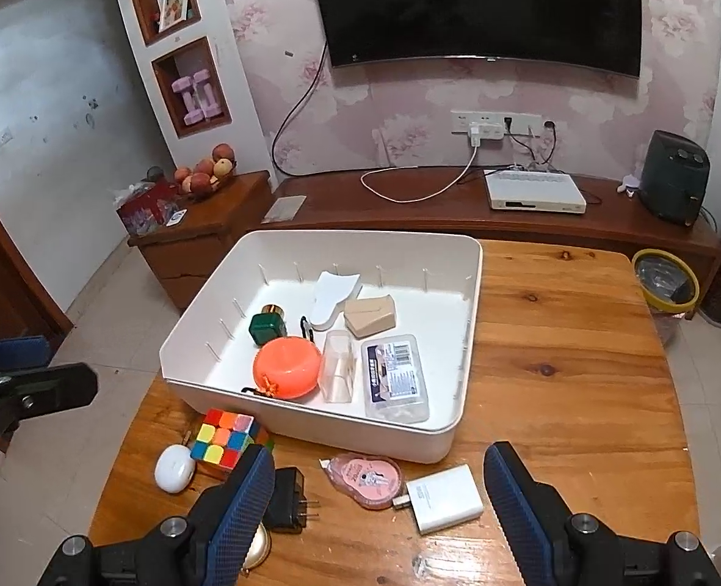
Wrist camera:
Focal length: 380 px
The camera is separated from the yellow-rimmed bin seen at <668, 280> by 91.6 centimeters.
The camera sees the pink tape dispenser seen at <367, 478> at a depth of 29.5 centimeters.
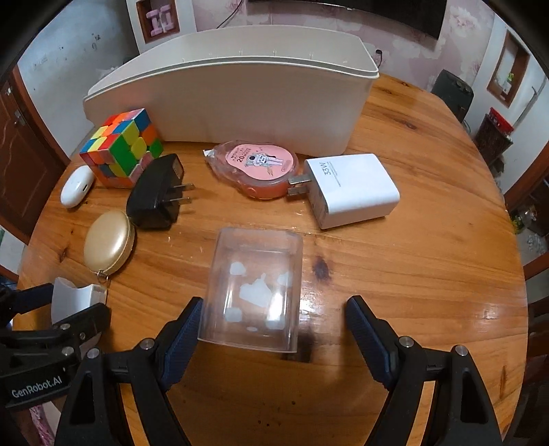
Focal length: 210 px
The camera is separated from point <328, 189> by 12.0 centimeters.
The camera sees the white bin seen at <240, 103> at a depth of 12.5 centimeters.
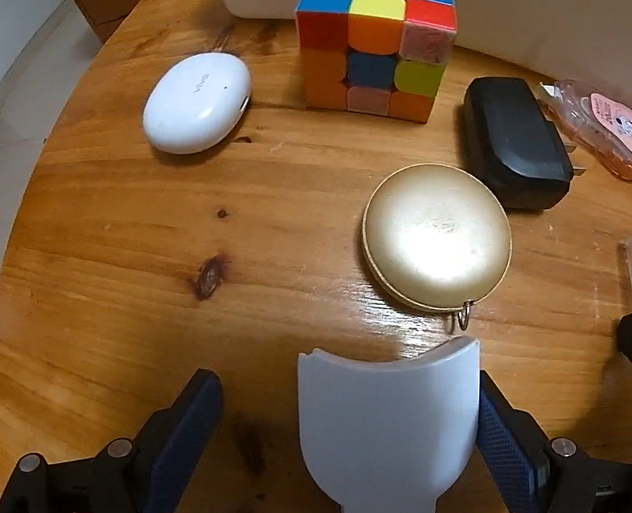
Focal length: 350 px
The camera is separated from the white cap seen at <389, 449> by 8.6 centimeters.
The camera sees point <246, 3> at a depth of 15.5 centimeters.
